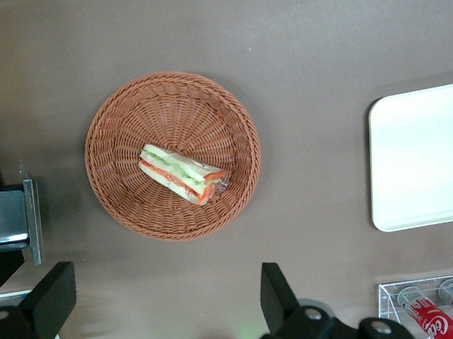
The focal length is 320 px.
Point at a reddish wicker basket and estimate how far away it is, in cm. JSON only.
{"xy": [114, 122], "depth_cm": 54.4}
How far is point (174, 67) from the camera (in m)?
0.541
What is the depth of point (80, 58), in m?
0.538
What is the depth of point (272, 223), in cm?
62.6
